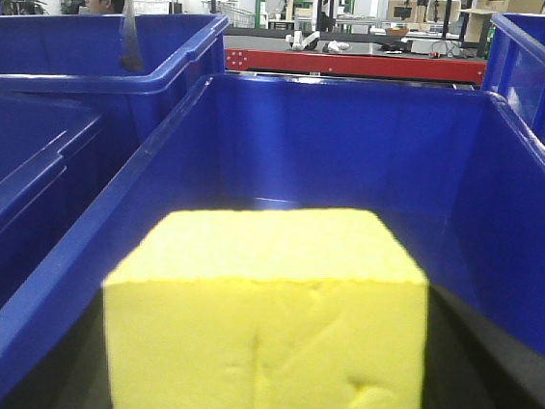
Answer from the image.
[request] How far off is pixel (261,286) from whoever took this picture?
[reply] around 77 millimetres
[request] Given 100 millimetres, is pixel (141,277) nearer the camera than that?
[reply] yes
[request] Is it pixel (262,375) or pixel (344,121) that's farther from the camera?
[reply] pixel (344,121)
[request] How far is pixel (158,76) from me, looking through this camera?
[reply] around 491 millimetres
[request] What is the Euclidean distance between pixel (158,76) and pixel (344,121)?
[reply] around 227 millimetres
